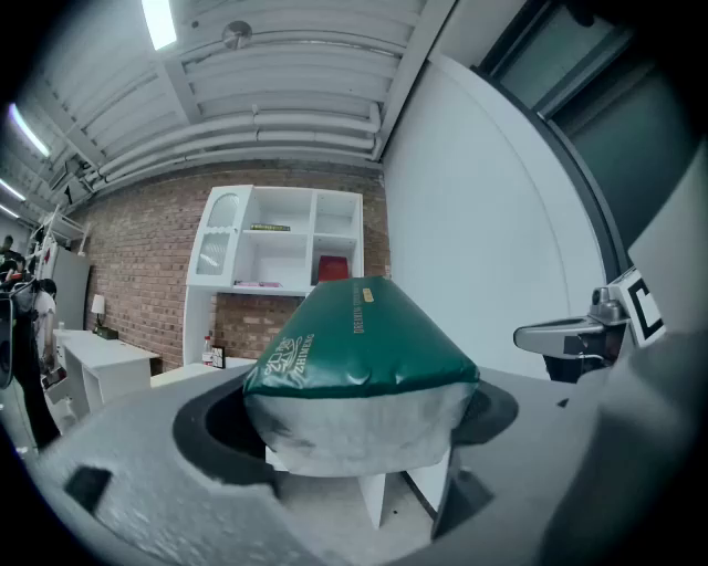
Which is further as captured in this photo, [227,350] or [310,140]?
[310,140]

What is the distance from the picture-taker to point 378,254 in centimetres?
131.5

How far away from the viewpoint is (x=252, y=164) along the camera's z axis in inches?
49.26

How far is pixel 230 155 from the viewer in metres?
1.164

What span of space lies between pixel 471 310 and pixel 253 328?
49.71 inches

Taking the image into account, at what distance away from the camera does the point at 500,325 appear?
46.4 centimetres

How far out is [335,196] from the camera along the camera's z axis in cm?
101.2

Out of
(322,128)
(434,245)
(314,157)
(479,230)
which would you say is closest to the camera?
(479,230)

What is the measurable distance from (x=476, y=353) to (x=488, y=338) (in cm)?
8.3

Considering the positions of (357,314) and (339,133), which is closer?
(357,314)

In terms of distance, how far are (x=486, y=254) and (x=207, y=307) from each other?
1.523 m

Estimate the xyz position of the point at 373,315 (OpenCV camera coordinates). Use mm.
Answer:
(10, 19, 92)

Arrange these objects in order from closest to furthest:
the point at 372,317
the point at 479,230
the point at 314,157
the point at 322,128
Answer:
the point at 372,317
the point at 479,230
the point at 322,128
the point at 314,157

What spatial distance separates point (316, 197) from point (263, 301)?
0.779m

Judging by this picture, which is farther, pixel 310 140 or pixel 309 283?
pixel 310 140

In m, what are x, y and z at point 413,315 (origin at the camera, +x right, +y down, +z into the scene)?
(0.032, 0.019, 0.088)

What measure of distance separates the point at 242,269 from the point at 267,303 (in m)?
0.304

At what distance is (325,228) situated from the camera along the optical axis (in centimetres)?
119.2

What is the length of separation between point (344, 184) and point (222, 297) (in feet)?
4.506

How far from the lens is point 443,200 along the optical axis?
760 millimetres

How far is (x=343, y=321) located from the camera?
8.9cm

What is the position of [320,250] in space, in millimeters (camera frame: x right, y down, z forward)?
(-237, -217, 1115)

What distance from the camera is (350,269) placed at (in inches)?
42.97
